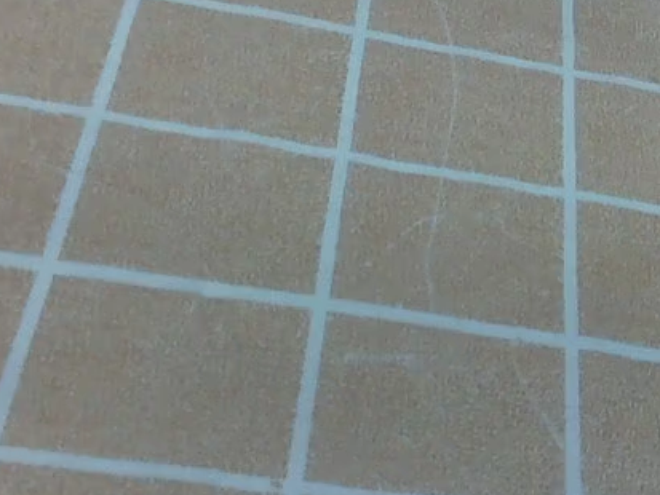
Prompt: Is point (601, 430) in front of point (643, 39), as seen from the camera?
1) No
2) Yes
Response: 2

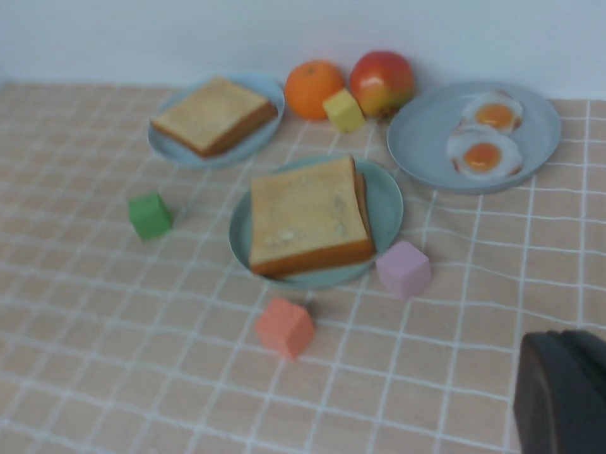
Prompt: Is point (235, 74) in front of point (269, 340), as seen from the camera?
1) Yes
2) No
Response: 2

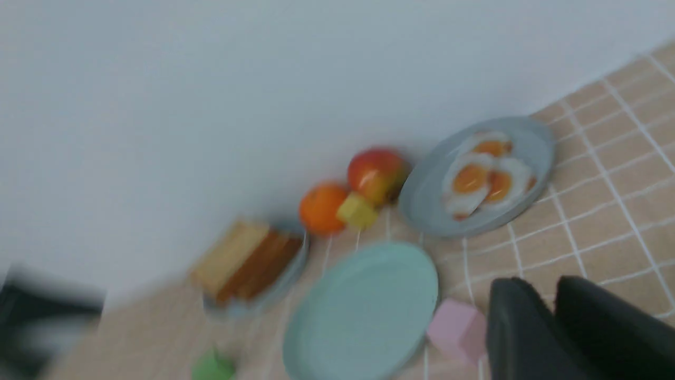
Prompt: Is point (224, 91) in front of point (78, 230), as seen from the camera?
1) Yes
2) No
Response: 1

